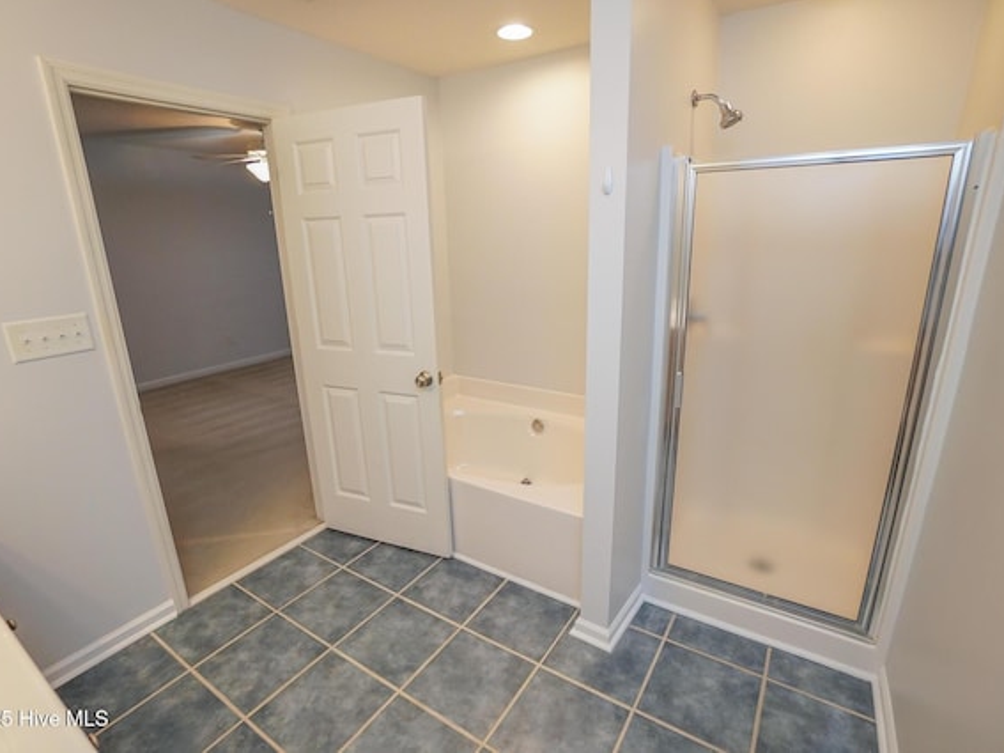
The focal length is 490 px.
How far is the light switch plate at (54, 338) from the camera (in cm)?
153.4
